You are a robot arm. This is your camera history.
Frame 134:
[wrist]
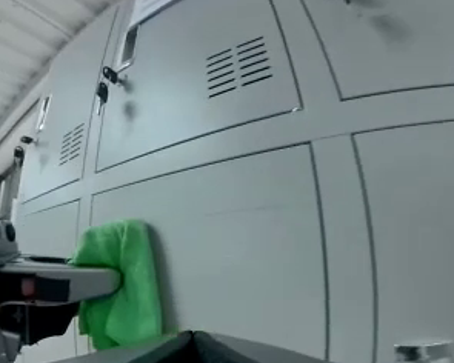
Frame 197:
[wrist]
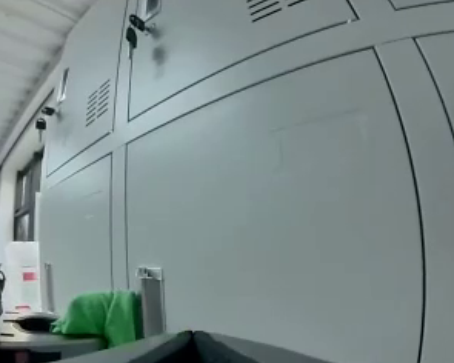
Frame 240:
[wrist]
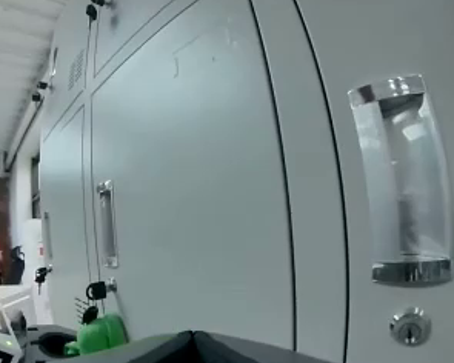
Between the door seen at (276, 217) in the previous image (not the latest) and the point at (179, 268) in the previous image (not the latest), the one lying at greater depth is the point at (179, 268) in the previous image (not the latest).
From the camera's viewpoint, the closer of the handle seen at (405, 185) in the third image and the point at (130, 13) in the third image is the handle seen at (405, 185) in the third image.
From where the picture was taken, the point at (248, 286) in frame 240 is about fifteen centimetres away.
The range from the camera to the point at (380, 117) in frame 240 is twelve centimetres.
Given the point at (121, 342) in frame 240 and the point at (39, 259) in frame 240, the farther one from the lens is the point at (39, 259) in frame 240.
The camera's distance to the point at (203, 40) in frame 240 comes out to twenty centimetres.
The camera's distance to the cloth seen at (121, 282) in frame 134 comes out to eighteen centimetres.
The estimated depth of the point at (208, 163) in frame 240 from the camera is eighteen centimetres.
